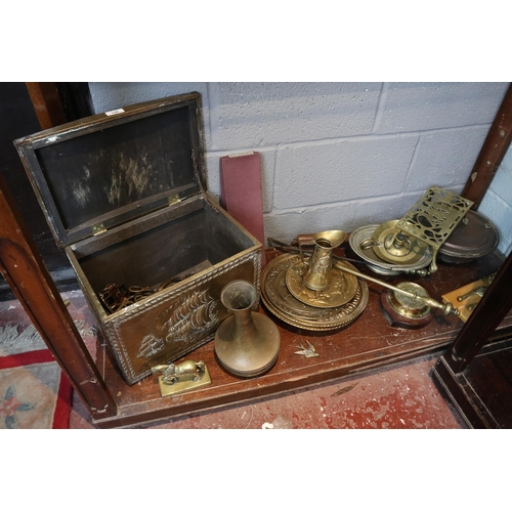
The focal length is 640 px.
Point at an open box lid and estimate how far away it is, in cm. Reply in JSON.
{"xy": [115, 166], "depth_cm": 154.8}
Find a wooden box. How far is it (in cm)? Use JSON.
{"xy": [141, 225], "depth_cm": 164.1}
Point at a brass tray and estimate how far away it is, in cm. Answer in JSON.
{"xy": [301, 309], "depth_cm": 167.1}
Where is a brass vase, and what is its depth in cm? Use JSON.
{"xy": [245, 334], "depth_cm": 153.9}
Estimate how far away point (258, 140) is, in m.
1.672
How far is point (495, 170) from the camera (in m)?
1.891
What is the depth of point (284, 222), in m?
1.897
